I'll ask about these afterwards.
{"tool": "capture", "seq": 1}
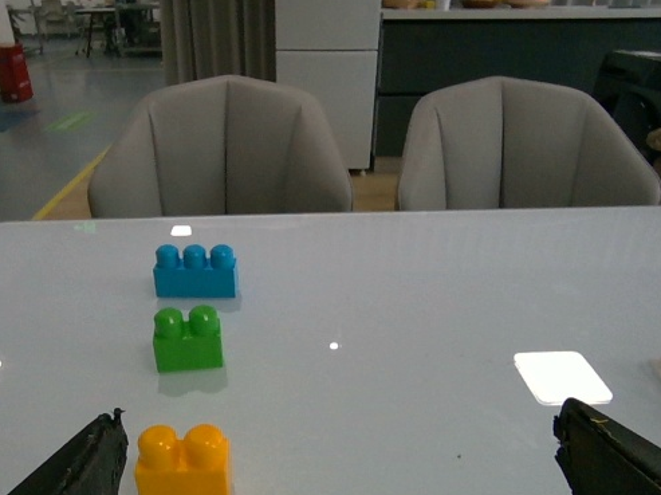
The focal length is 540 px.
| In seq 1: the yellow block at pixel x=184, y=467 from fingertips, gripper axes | 2.9 in left, 8.6 in down, 7.1 in forward. |
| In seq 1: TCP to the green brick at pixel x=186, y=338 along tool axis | 13.1 in. |
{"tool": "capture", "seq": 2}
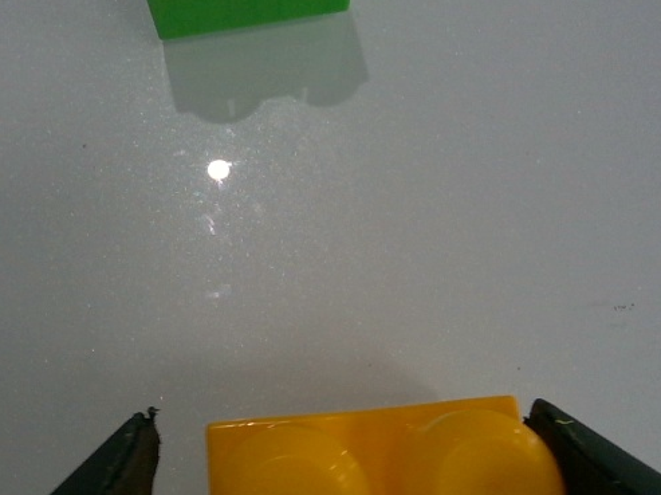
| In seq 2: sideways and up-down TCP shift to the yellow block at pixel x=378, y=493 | 0.3 in right, 0.3 in down. |
